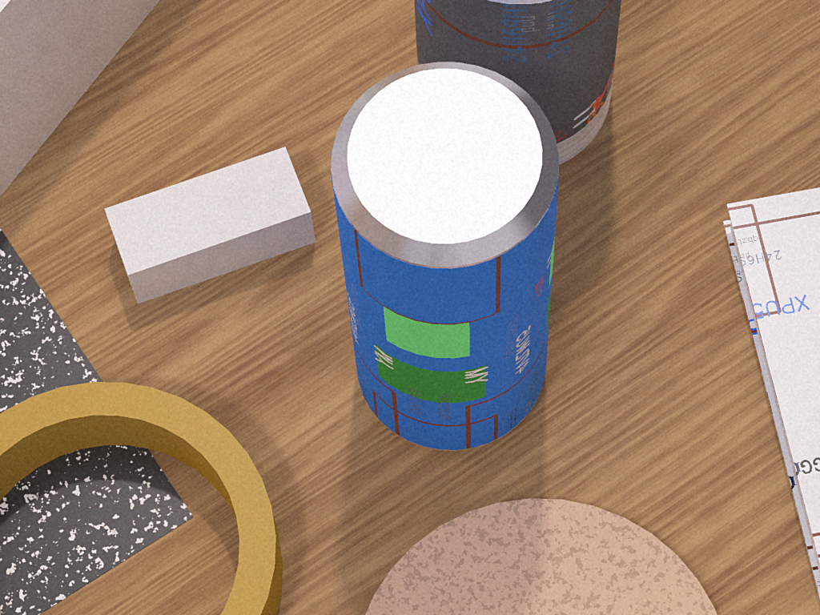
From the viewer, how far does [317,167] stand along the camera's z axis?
0.711 meters

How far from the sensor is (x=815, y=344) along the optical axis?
0.672 meters

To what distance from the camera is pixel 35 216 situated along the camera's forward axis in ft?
2.322

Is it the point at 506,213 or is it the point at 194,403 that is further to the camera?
the point at 194,403

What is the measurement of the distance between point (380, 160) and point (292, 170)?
0.422 ft

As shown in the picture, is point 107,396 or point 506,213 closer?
point 506,213

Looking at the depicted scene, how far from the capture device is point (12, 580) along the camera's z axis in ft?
2.182

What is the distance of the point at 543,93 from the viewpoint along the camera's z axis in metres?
0.664

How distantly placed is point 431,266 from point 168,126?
184 millimetres

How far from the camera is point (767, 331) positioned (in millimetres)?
674

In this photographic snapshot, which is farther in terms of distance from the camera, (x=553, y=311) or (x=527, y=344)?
(x=553, y=311)

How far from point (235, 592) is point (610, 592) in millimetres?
101

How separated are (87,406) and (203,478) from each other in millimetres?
40

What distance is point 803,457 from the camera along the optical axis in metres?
0.660

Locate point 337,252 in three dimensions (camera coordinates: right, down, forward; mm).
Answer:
(-21, -16, 701)

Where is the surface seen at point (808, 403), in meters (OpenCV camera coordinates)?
(0.109, 0.026, 0.666)

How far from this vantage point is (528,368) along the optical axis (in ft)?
2.105
